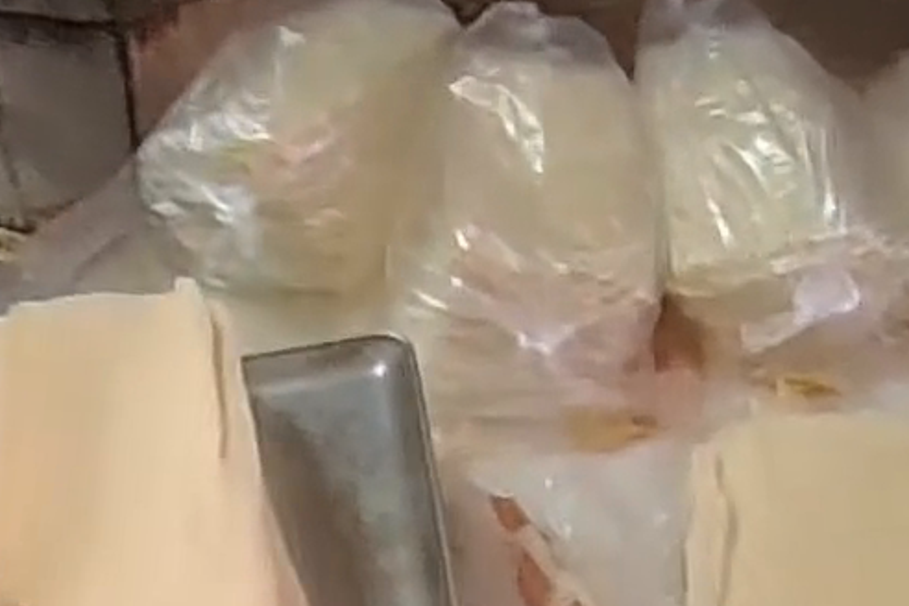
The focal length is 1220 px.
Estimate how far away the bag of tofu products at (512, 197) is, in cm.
80.3
